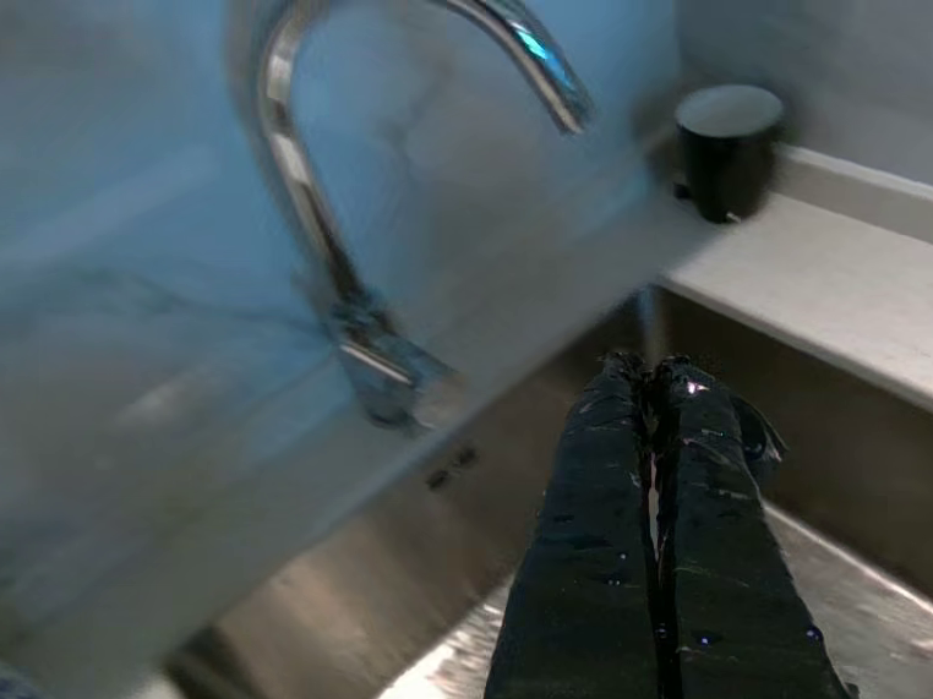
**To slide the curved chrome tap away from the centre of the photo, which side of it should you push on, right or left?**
right

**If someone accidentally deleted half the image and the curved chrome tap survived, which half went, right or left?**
right

